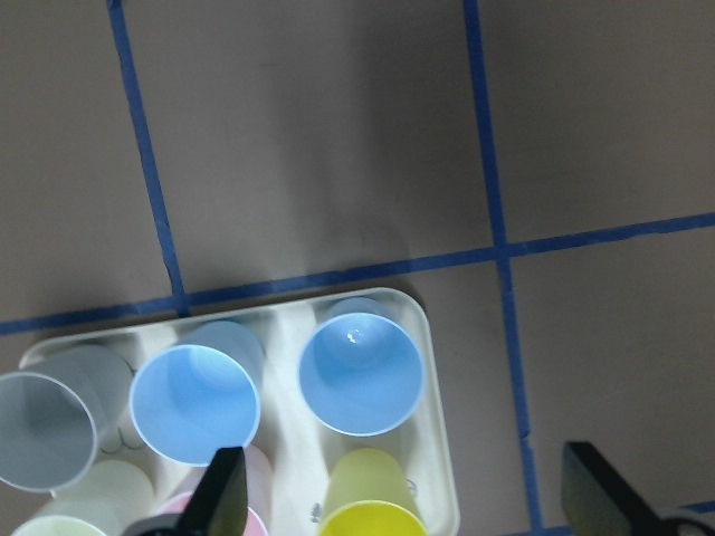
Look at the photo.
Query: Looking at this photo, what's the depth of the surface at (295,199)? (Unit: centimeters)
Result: 37.2
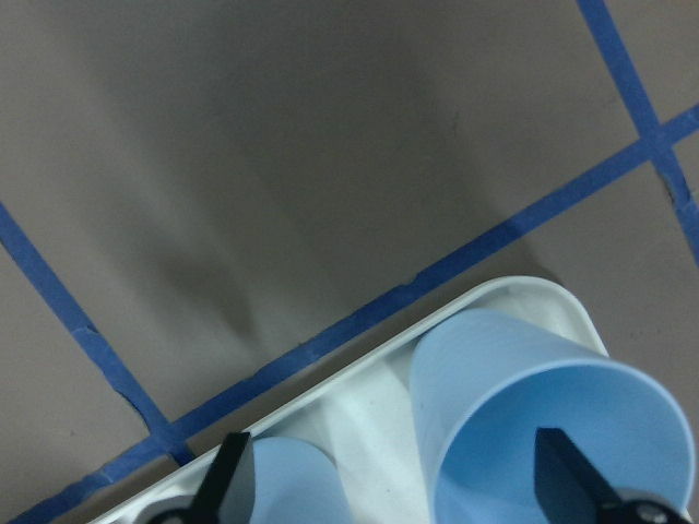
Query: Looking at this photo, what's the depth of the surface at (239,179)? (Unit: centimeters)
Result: 19.8
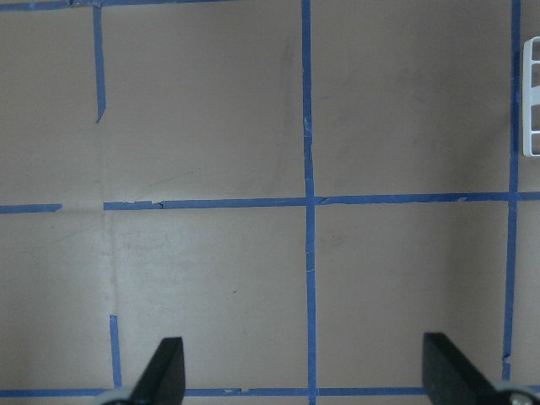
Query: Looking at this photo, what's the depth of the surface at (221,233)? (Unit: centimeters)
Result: 47.6
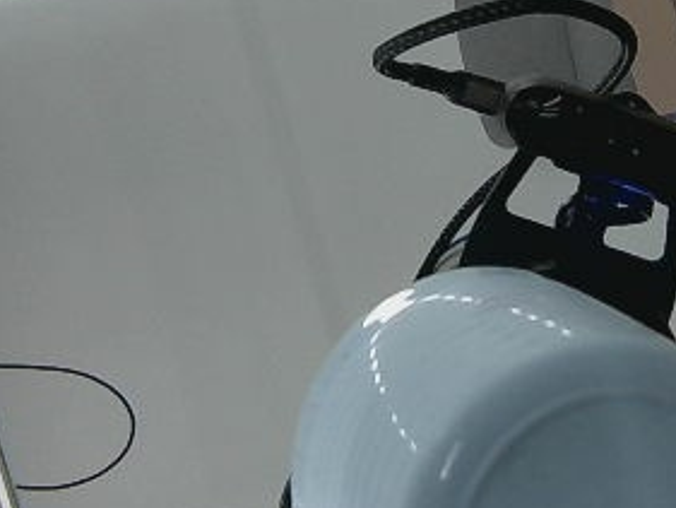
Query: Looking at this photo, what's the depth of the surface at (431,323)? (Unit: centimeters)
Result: 19.8
